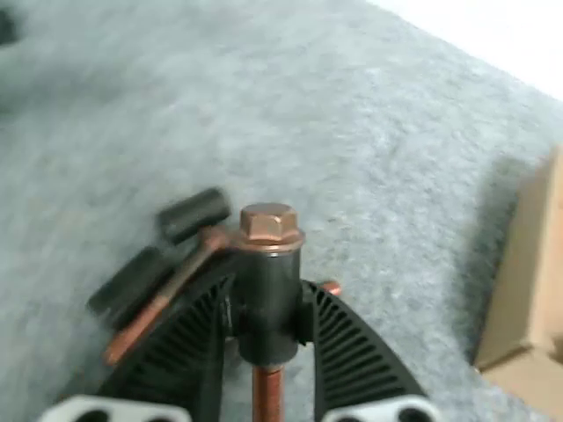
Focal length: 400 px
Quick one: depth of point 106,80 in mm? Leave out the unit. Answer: 249
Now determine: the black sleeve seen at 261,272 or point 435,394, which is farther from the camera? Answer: point 435,394
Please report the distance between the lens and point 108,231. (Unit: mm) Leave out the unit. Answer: 190
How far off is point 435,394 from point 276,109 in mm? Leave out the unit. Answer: 191
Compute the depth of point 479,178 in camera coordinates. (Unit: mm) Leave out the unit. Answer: 271
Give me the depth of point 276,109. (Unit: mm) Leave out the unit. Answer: 268
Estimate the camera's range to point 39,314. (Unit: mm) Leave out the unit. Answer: 162
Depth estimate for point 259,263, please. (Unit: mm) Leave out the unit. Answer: 107
